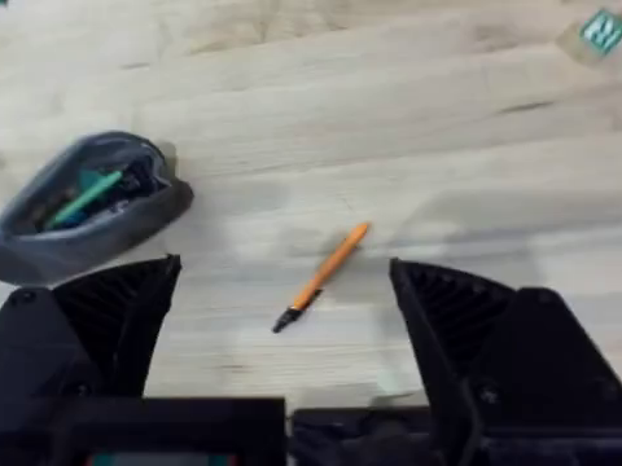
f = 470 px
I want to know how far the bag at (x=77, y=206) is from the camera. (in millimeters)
482 millimeters
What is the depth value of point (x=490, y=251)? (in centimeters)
46.2 centimeters
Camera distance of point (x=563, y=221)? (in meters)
0.453 meters
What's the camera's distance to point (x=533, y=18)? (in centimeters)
45.6 centimeters
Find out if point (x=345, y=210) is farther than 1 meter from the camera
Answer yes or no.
no
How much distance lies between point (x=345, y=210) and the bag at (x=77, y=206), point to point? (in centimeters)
28.0 centimeters
